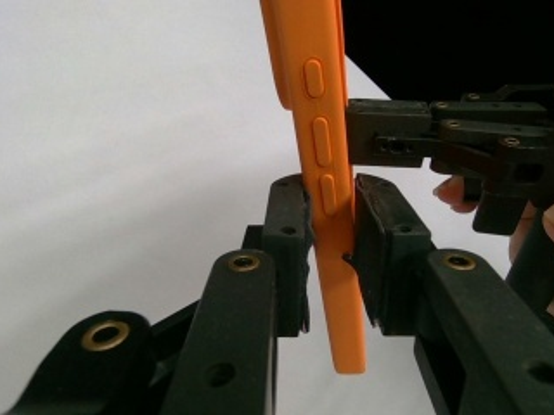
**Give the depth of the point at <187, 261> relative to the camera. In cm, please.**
24.4

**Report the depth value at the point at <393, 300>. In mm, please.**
82

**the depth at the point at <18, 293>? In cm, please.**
19.8

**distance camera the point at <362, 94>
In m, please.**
0.468

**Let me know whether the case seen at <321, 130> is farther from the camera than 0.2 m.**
no

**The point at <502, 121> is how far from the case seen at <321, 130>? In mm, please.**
103

